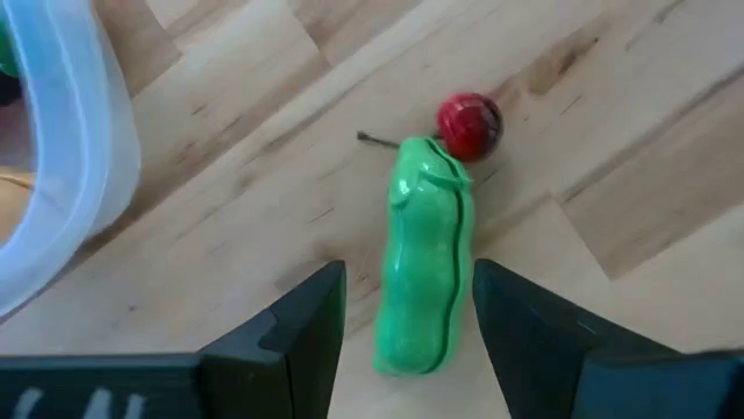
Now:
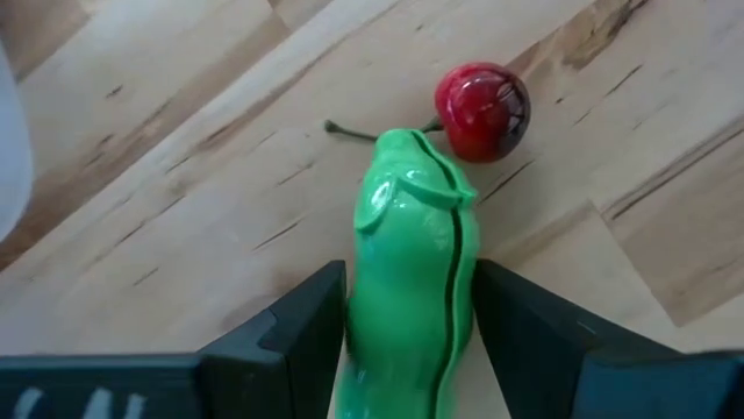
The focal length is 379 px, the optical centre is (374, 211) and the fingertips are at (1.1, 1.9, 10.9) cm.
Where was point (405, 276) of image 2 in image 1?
[424, 238]
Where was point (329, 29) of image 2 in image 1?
[361, 65]
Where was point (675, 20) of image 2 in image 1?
[604, 64]
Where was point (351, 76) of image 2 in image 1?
[377, 99]
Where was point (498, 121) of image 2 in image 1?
[481, 133]
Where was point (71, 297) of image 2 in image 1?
[160, 264]
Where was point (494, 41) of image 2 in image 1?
[480, 76]
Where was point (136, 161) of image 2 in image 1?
[214, 161]
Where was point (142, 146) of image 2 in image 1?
[219, 150]
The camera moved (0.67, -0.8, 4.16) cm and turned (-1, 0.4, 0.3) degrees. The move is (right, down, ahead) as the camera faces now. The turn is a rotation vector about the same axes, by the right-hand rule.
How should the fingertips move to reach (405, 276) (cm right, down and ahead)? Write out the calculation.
Same point in image 1: (424, 238)
Lens distortion: small
Corrected for the turn = (424, 238) rotated by (1, -0.4, -0.3) degrees = (421, 231)
Parallax in y = 231 − 276 = -45 px
Pixels from centre = 231 − 211 = 20 px
Depth = (focal length × move down − pixels from centre × move ahead) ÷ parallax = (379 × (-0.8) − 20 × 4.16) ÷ (-45) = (-303.2 − 83.2) ÷ (-45) = -386.4 ÷ (-45) = 8.6 cm
Right of the camera = (x − centre x) × depth ÷ focal length = (405 − 374) × 8.6 ÷ 379 = 0.7 cm
Down from the camera = (y − centre y) × depth ÷ focal length = (276 − 211) × 8.6 ÷ 379 = 1.5 cm
From the fingertips = (right, down, depth) − fingertips = (0.7, 1.5, 8.6) − (1.1, 1.9, 10.9) = (-0.4, -0.4, -2.3) cm
Is that point where the fingertips would close? maybe
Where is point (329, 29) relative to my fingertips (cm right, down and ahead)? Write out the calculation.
Same point in image 1: (361, 65)
Lens distortion: small
Corrected for the turn = (361, 65) rotated by (1, -0.4, -0.3) degrees = (357, 57)
Parallax in x = 357 − 329 = 28 px
Pixels from centre = 357 − 374 = -17 px
Depth = (focal length × move right − pixels from centre × move ahead) ÷ parallax = (379 × 0.67 − (-17) × 4.16) ÷ 28 = (253.93 − (-70.72)) ÷ 28 = 324.65 ÷ 28 = 11.6 cm
Right of the camera = (x − centre x) × depth ÷ focal length = (329 − 374) × 11.6 ÷ 379 = -1.4 cm
Down from the camera = (y − centre y) × depth ÷ focal length = (29 − 211) × 11.6 ÷ 379 = -5.6 cm
From the fingertips = (right, down, depth) − fingertips = (-1.4, -5.6, 11.6) − (1.1, 1.9, 10.9) = (-2.5, -7.5, 0.7) cm
Is that point where the fingertips would close? no
